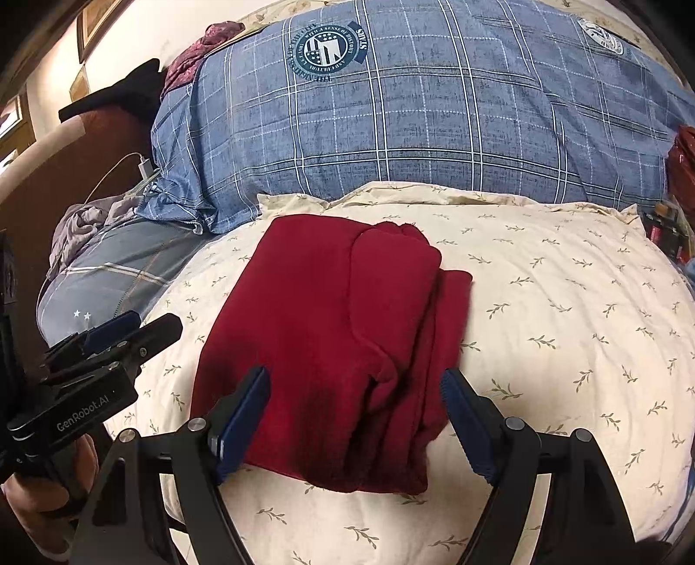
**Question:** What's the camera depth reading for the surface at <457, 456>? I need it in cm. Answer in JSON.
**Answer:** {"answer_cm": 14.0}

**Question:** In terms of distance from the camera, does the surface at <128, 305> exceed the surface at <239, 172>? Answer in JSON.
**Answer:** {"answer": false}

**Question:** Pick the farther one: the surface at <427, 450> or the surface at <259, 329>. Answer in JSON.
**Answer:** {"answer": "surface at <259, 329>"}

